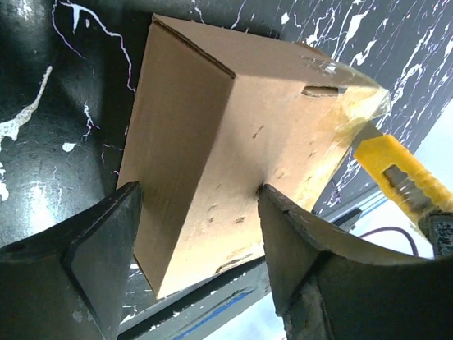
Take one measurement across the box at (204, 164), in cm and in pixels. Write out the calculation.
Real span: about 11.6 cm
Endpoints: (124, 148), (322, 190)
Span in the image = sqrt((322 - 124)^2 + (190 - 148)^2) = 202 px
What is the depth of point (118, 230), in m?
0.11
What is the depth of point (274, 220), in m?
0.11
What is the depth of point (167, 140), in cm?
13.1
